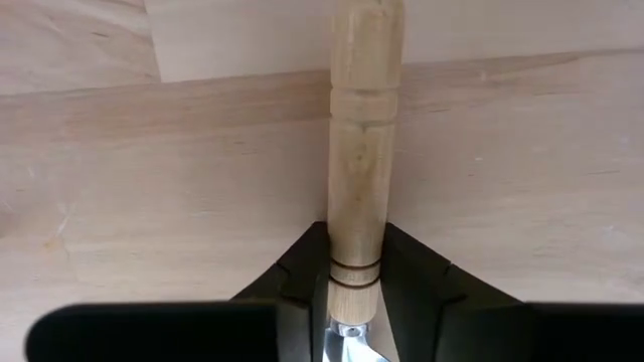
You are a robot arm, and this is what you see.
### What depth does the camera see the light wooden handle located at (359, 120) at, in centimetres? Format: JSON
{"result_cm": 8.0}

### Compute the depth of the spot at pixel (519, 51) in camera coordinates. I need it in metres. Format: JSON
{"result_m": 0.089}

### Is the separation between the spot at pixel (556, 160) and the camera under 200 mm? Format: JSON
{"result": true}

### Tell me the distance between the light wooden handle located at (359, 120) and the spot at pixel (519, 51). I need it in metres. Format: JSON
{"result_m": 0.051}

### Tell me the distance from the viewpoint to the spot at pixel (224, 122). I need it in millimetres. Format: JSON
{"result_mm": 97}

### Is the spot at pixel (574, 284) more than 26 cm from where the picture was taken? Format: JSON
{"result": false}

